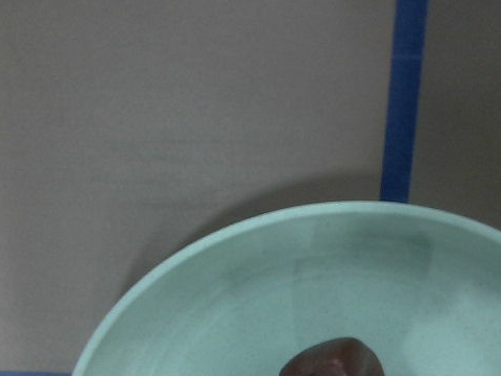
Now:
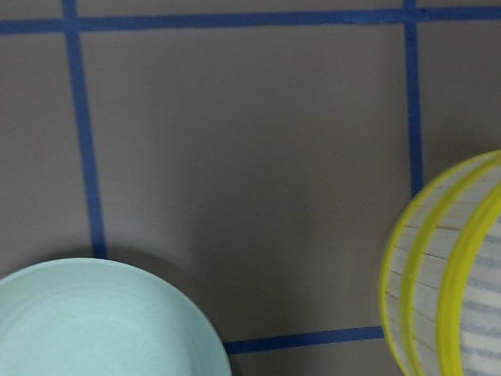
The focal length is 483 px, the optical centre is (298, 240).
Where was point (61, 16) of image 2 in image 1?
out of view
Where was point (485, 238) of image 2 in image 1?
out of view
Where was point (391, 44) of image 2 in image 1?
out of view
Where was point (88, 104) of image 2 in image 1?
out of view
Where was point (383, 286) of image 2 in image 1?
out of view
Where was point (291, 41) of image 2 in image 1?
out of view
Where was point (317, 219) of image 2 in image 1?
out of view
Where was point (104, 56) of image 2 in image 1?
out of view
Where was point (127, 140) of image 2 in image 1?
out of view
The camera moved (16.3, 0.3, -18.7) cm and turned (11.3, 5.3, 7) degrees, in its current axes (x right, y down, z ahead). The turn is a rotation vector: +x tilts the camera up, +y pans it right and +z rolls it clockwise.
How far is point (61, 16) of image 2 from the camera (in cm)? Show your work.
In image 1: out of view, so can't triangulate
Estimated depth ~ 33.6 cm
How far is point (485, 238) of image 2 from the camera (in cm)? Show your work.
In image 1: out of view, so can't triangulate
Estimated depth ~ 29.3 cm
